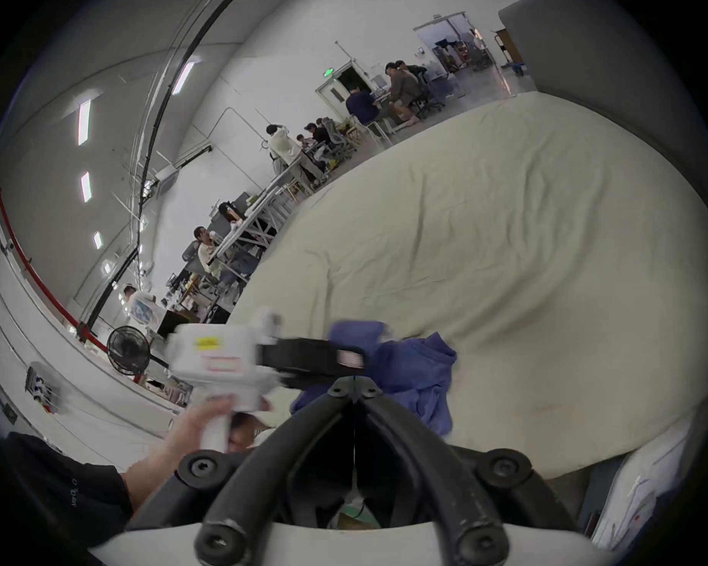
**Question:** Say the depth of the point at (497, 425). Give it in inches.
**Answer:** roughly 7.8 in

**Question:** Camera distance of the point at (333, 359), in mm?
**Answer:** roughly 230 mm

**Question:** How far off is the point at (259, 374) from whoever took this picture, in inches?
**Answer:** roughly 7.7 in

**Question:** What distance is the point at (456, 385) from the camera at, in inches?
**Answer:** roughly 10.6 in

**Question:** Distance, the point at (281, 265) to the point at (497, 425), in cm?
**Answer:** roughly 102.1 cm

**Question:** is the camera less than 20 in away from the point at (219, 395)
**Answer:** yes

